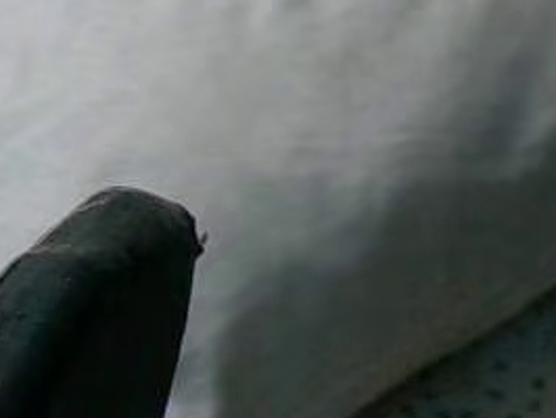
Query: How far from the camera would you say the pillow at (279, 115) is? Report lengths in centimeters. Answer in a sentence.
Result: From where the picture was taken, the pillow at (279, 115) is about 29.2 cm away.
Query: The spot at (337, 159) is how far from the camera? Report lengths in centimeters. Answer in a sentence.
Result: The z-distance from the camera to the spot at (337, 159) is 28.4 cm.
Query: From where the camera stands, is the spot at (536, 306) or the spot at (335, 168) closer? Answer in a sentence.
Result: Of the two, the spot at (536, 306) and the spot at (335, 168), the one nearest the camera is the spot at (335, 168).
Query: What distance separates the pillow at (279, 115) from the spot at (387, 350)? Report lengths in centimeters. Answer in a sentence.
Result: From the pillow at (279, 115) to the spot at (387, 350) it is 8.8 cm.
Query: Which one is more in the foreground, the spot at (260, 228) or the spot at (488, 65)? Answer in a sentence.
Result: Checking the spot at (260, 228) against the spot at (488, 65), the one with less depth is the spot at (260, 228).
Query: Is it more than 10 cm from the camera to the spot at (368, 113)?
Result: yes
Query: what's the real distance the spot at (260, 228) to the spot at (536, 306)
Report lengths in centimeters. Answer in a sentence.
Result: The estimated distance from the spot at (536, 306) to the spot at (260, 228) is 19.6 cm.
